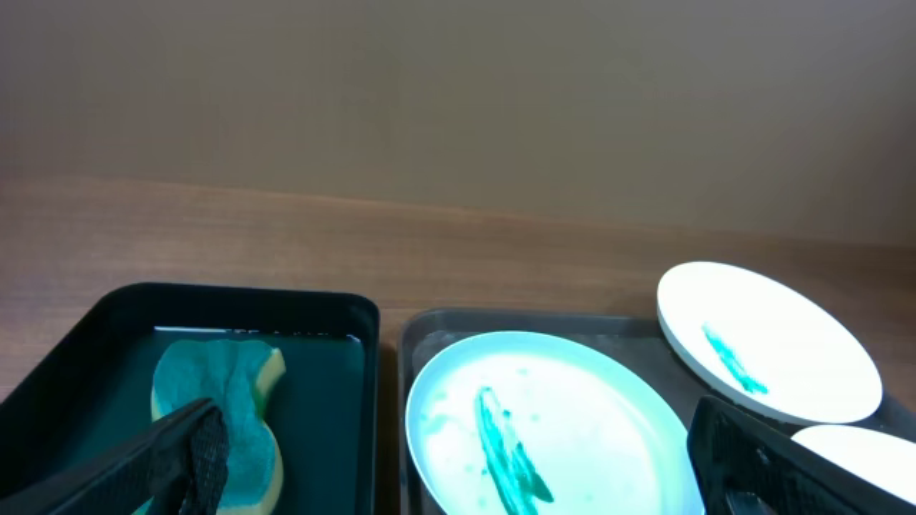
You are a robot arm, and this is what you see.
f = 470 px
the green-yellow sponge lateral side vs the fingertips = Left.
the green-yellow sponge along-axis offset from the jaw tips = 0.149 metres.
